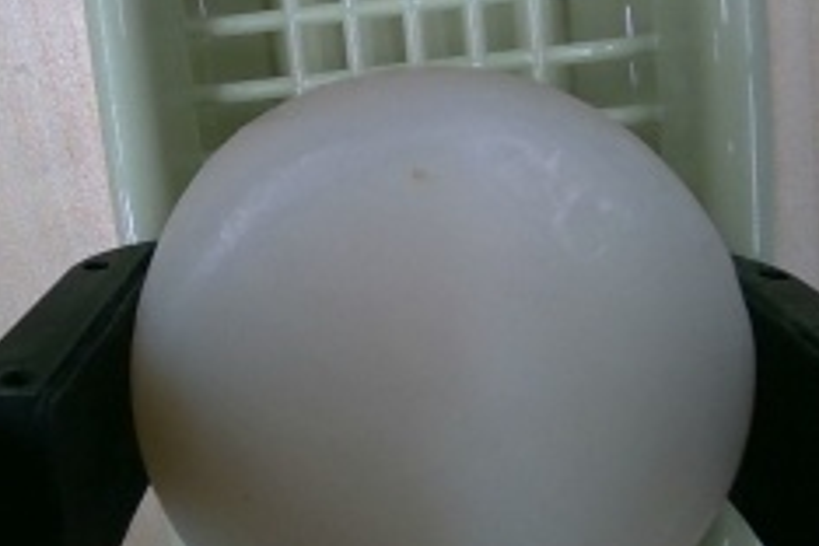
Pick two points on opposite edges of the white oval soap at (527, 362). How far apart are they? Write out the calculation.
Physical size ≈ 6.1 cm
Edge pixels: (134, 362), (750, 362)
Size in the image = 750 - 134 = 616 px
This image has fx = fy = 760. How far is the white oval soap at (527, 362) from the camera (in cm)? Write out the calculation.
Distance = focal length * physical size / size in the image = 760 * 6.1 / 616 = 7.5 cm
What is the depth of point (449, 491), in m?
0.071
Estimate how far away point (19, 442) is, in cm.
6.5
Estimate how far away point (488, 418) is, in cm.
7.0
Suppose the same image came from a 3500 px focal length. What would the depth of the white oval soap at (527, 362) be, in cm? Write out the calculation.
Distance = focal length * physical size / size in the image = 3500 * 6.1 / 616 = 34.7 cm
